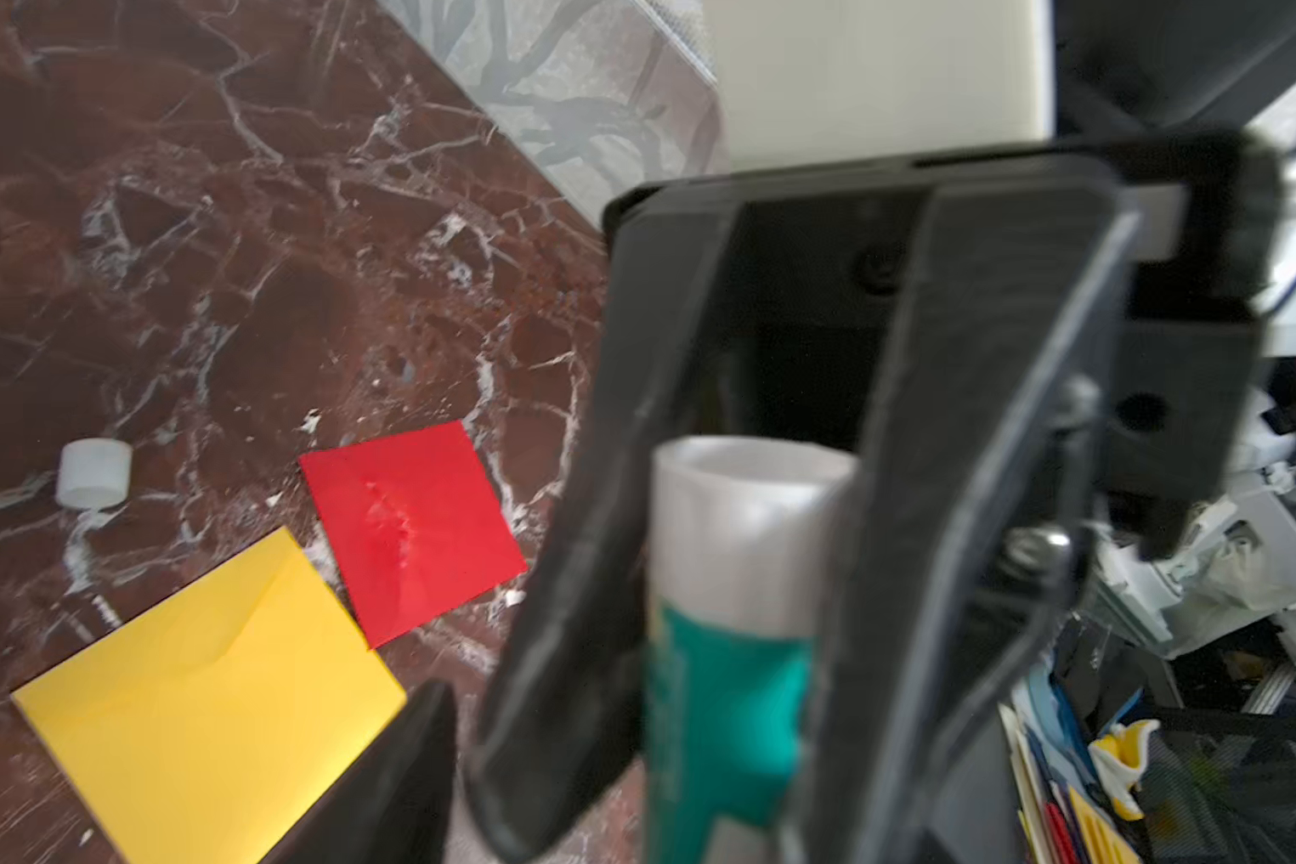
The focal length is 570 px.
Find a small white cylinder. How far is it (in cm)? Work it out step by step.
Position in the image: (91, 484)
Endpoints: (91, 509), (96, 438)
Span in pixels = √((96 - 91)² + (509 - 438)²) = 71 px
Physical span ≈ 3.0 cm
Depth = focal length × physical span / span in pixels = 570 × 3.0 / 71 = 24.1 cm
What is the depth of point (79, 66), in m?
0.374
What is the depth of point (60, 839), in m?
0.209
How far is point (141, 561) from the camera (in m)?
0.264
